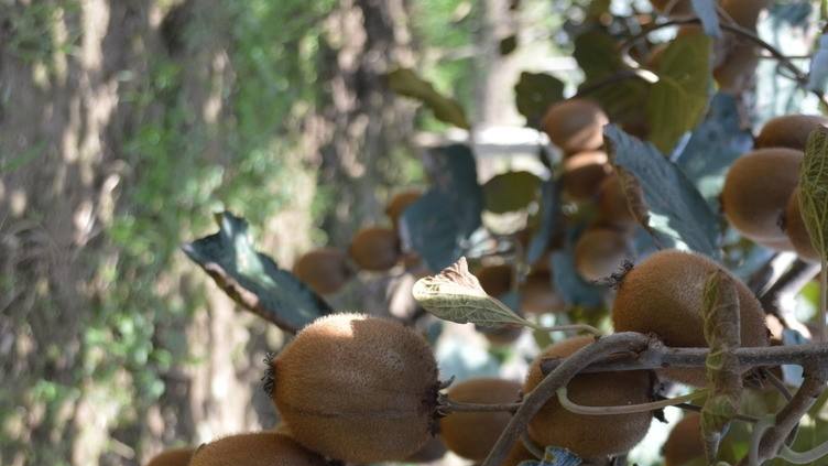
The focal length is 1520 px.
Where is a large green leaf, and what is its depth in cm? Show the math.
Position in the image: (678, 89)
Edges: (661, 150), (697, 33)
Size in the image = sqrt((697 - 661)^2 + (150 - 33)^2) = 122 px
True size: about 7.3 cm
Distance from the camera = focal length * true size / size in the image = 1520 * 7.3 / 122 = 91.0 cm
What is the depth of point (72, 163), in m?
1.157
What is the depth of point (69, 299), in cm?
115.3
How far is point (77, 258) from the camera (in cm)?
116.5
